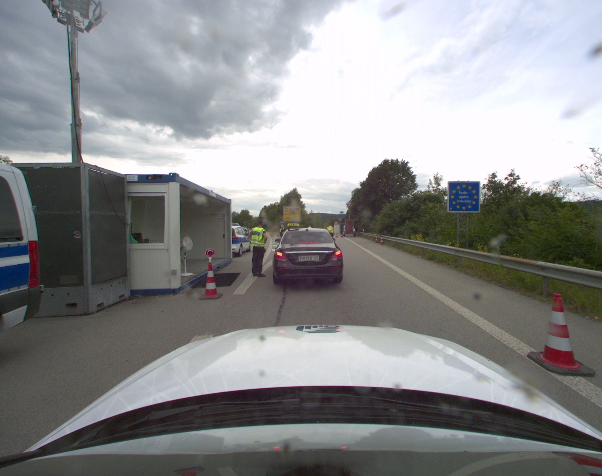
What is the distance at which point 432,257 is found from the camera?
466 inches

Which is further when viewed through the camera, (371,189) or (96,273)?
(371,189)

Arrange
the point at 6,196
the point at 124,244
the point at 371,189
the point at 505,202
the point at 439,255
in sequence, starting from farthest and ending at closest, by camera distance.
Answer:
1. the point at 371,189
2. the point at 505,202
3. the point at 439,255
4. the point at 124,244
5. the point at 6,196

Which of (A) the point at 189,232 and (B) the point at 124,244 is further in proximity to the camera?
(A) the point at 189,232

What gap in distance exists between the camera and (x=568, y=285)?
5234 mm

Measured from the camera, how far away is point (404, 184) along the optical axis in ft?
130

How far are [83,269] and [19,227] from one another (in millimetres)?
2017

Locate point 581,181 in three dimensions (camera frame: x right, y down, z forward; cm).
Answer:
(1033, -206, 915)

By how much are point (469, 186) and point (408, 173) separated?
30192mm

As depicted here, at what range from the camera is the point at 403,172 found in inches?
1617

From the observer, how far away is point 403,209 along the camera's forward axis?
23.4m

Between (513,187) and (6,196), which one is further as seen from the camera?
(513,187)

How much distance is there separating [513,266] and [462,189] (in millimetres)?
7234

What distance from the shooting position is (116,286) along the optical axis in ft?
18.9

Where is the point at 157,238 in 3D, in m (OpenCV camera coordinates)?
(-5.29, -0.01, 10.16)

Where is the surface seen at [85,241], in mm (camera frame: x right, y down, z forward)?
(-3844, 49, 4993)

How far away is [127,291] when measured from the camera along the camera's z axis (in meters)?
6.20

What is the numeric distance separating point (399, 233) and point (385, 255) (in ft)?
32.3

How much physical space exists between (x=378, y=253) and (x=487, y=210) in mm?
5883

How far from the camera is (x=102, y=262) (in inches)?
210

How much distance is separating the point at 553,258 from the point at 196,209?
1330 centimetres

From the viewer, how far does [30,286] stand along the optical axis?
3528 millimetres

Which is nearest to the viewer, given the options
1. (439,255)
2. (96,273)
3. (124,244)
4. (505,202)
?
(96,273)
